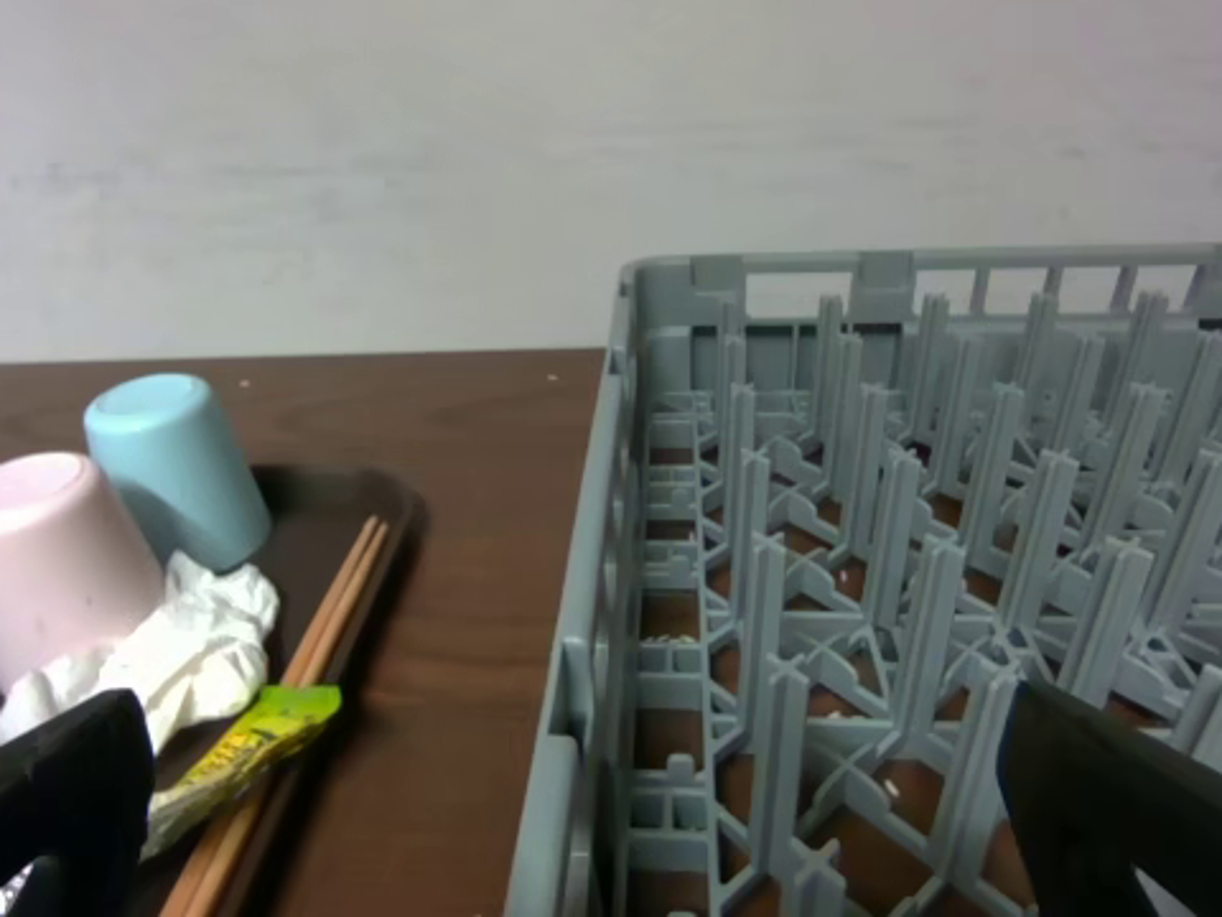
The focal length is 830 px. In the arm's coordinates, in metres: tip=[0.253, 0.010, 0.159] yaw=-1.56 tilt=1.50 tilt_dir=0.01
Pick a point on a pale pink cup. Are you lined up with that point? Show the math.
Pale pink cup: at (59, 571)
Where the gripper would land if it went straight down: below the picture
Offset right in the picture: about -0.206 m
Offset up in the picture: about 0.183 m
Picture right, in the arm's axes = (cos(yaw), sin(yaw)) = (cos(-1.56), sin(-1.56)) = (0.011, -1.000)
Picture up, in the arm's axes = (-sin(yaw), cos(yaw)) = (1.000, 0.011)
Move = offset right * picture right + offset up * picture up = -0.206 * (0.011, -1.000) + 0.183 * (1.000, 0.011) = (0.181, 0.208) m
Goal = tip + move = (0.253, 0.010) + (0.181, 0.208) = (0.434, 0.218) m
Distance to move = sqrt(0.181^2 + 0.208^2) = 0.276 m
Lined up (within 0.02 m)? 0.276 >= 0.02, so no
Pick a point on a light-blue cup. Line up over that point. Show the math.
Light-blue cup: at (166, 449)
Where the gripper would land if it went straight down: below the picture
Offset right in the picture: about -0.194 m
Offset up in the picture: about 0.258 m
Picture right, in the arm's axes = (cos(yaw), sin(yaw)) = (cos(-1.56), sin(-1.56)) = (0.011, -1.000)
Picture up, in the arm's axes = (-sin(yaw), cos(yaw)) = (1.000, 0.011)
Move = offset right * picture right + offset up * picture up = -0.194 * (0.011, -1.000) + 0.258 * (1.000, 0.011) = (0.256, 0.197) m
Goal = tip + move = (0.253, 0.010) + (0.256, 0.197) = (0.509, 0.207) m
Distance to move = sqrt(0.256^2 + 0.197^2) = 0.323 m
Lined up before moving (within 0.02 m)? 0.323 >= 0.02, so no
